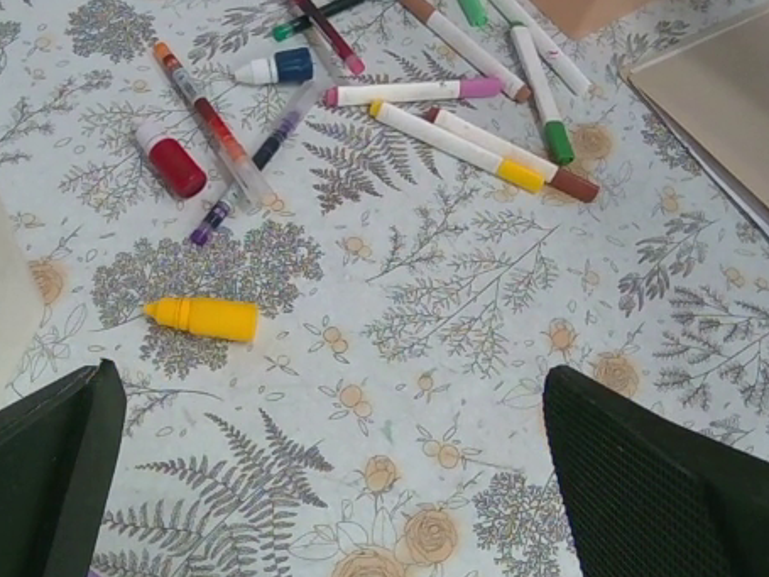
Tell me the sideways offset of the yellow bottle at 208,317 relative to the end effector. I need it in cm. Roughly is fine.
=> Left: 7 centimetres.
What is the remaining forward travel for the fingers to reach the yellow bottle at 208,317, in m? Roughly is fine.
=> About 0.15 metres.
